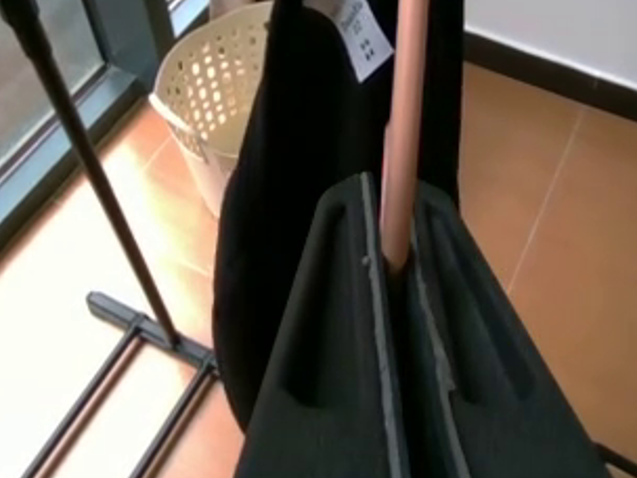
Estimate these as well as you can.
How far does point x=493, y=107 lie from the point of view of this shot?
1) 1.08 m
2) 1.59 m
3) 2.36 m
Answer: 2
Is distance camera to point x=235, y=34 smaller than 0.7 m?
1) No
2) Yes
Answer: 1
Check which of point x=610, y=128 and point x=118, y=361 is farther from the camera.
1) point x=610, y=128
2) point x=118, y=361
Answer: 1
